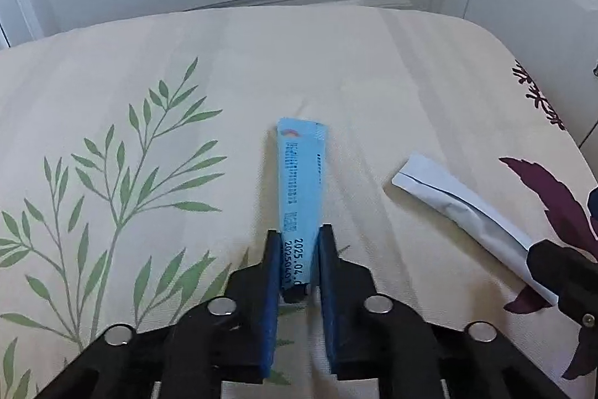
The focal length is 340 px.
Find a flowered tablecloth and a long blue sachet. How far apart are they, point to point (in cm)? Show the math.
Flowered tablecloth: at (127, 94), depth ≈ 18.3 cm
Long blue sachet: at (301, 184), depth ≈ 13.4 cm
Difference across the image ≈ 11.4 cm
Depth difference = 18.3 − 13.4 = 4.9 cm
Total distance = √(difference across the image² + depth difference²) = √(11.4² + 4.9²) = 12.4 cm
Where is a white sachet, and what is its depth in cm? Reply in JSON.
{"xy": [454, 208], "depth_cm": 12.8}
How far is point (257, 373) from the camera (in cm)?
6.5
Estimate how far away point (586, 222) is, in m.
0.130
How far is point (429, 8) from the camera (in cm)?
62.2
